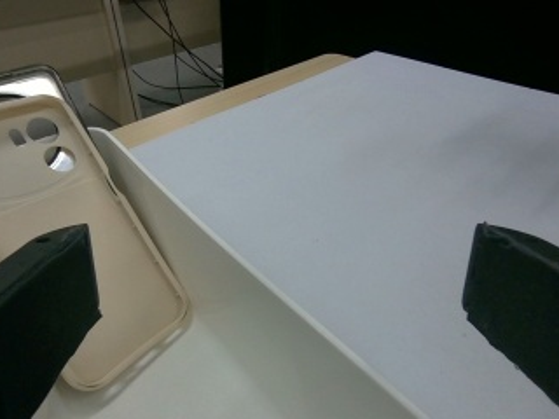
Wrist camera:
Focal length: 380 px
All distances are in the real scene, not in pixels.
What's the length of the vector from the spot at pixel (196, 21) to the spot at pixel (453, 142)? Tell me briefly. Around 1589mm.
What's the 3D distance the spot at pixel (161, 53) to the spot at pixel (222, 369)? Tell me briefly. roughly 1727mm
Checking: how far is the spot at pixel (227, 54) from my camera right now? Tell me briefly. It's roughly 1568mm from the lens.
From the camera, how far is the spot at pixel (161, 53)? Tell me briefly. Its depth is about 1667mm.
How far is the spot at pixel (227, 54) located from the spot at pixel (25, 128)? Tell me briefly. Roughly 1479mm.
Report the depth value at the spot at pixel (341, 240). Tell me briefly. Approximately 311mm.
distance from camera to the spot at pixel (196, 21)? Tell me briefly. Approximately 1698mm.
